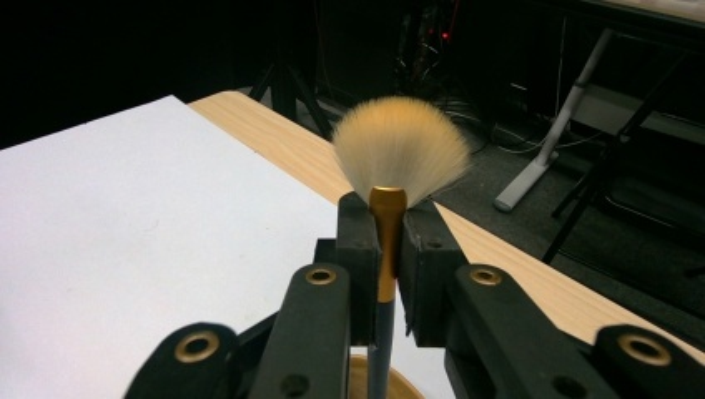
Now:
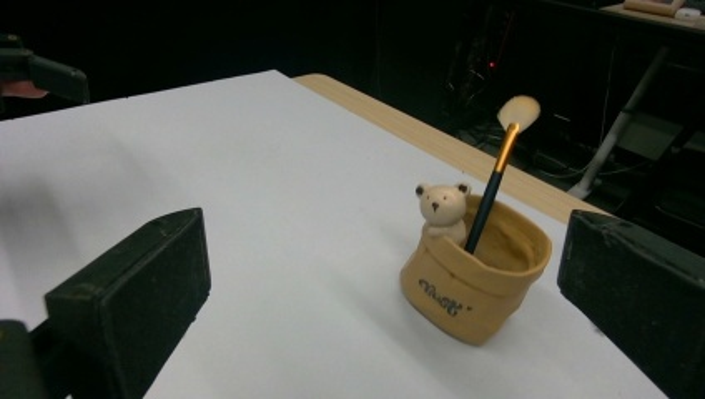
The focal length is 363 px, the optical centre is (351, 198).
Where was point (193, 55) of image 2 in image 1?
[98, 59]
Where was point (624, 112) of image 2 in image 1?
[576, 86]
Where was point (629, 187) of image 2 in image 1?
[585, 157]
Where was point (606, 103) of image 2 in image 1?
[560, 74]
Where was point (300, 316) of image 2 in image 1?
out of view
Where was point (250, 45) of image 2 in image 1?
[168, 40]
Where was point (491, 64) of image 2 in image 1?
[444, 34]
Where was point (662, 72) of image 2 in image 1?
[613, 43]
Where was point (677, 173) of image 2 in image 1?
[627, 159]
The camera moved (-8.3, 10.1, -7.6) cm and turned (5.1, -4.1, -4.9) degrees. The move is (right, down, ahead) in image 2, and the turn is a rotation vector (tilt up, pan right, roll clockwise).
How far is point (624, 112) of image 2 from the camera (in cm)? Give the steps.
Same point in image 1: (576, 86)
Lens distortion: small
Without the rotation = (576, 86) rotated by (-5.1, 4.1, 4.9) degrees = (616, 137)
Shift in y = 137 - 112 = 25 px
Pixels from centre = 137 - 198 = -61 px
Depth = (focal length * move down - pixels from centre * move ahead) / shift = (363 * 10.1 - (-61) * (-7.6)) / 25 = (3666.3 - 463.6) / 25 = 3202.7 / 25 = 128.1 cm
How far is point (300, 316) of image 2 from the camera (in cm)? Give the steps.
Same point in image 1: out of view, so can't triangulate
Estimated depth ≈ 25.7 cm
